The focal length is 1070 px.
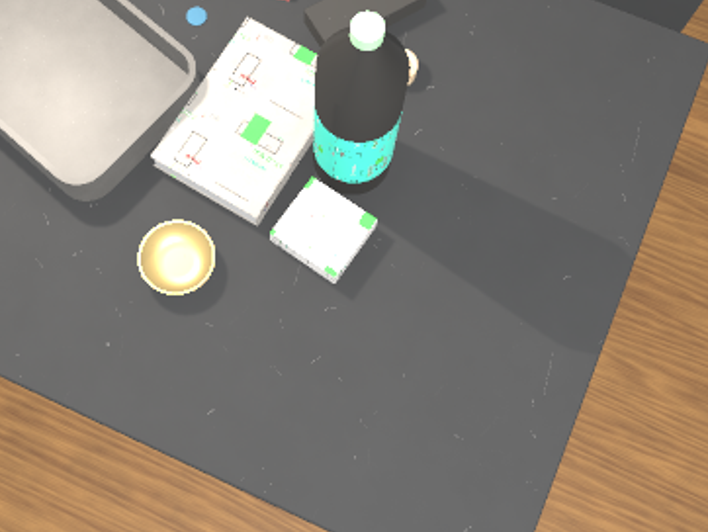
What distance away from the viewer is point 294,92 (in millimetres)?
1199

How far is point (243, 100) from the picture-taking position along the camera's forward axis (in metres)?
1.194

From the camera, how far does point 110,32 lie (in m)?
1.239

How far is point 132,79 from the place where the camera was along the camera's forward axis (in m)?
1.224

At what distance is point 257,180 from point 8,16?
37.2 centimetres

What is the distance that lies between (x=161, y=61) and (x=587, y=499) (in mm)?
1034

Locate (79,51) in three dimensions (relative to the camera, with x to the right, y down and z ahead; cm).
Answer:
(-32.2, -25.1, 123.1)

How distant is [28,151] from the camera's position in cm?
114.0

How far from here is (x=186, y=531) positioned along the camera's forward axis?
5.749 feet

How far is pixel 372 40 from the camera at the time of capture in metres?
0.911

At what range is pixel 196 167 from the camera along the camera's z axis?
3.838 feet

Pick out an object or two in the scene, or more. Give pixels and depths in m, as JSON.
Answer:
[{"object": "box", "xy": [323, 229], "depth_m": 1.159}, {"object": "bin", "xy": [51, 59], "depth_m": 1.227}]

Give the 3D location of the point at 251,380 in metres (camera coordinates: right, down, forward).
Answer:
(-0.109, 0.121, 1.140)
